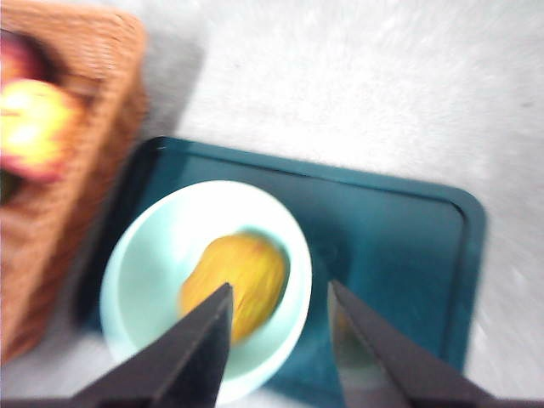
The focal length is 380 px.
Should the end effector go left or right so it's aligned with the mint bowl at (144, 280)?
=> left
Would the gripper still be short of the mint bowl at (144, 280) after advancing 50 millimetres in the direction it points?
=> yes
